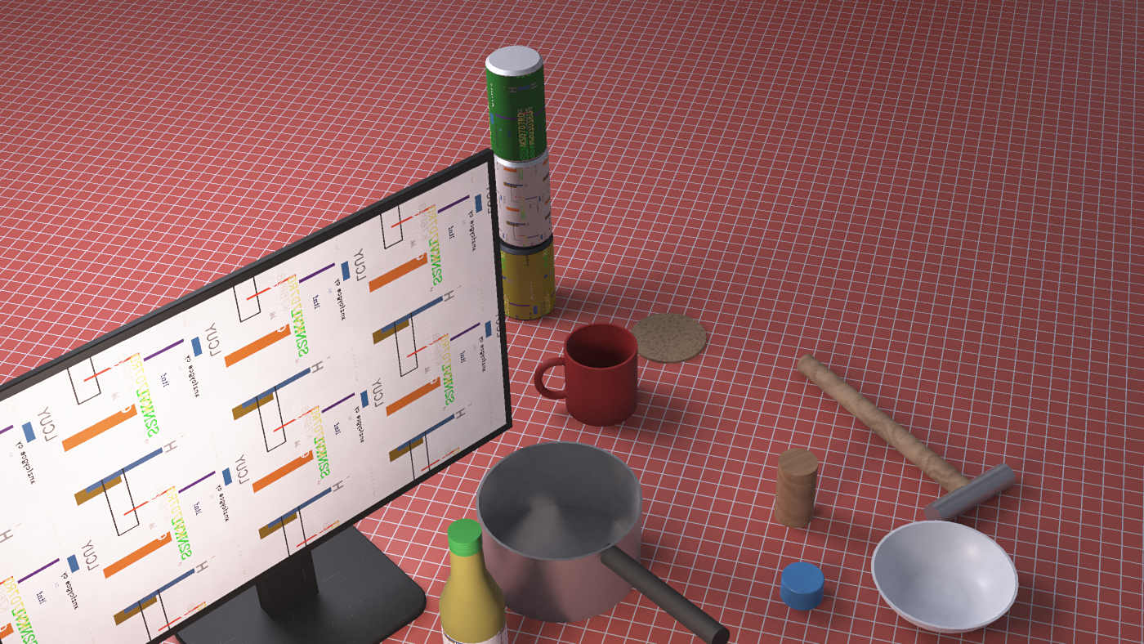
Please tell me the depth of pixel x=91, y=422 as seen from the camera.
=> Approx. 1.26 m.
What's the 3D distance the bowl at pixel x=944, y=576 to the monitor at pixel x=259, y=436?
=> Approx. 0.71 m.
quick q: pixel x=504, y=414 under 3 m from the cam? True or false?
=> True.
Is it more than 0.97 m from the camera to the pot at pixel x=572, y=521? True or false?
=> True.
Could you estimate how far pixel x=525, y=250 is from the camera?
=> Approx. 1.87 m.
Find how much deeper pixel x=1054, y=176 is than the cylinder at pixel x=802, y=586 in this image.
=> Approx. 0.61 m.
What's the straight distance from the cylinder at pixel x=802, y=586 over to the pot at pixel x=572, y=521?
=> Approx. 0.26 m.
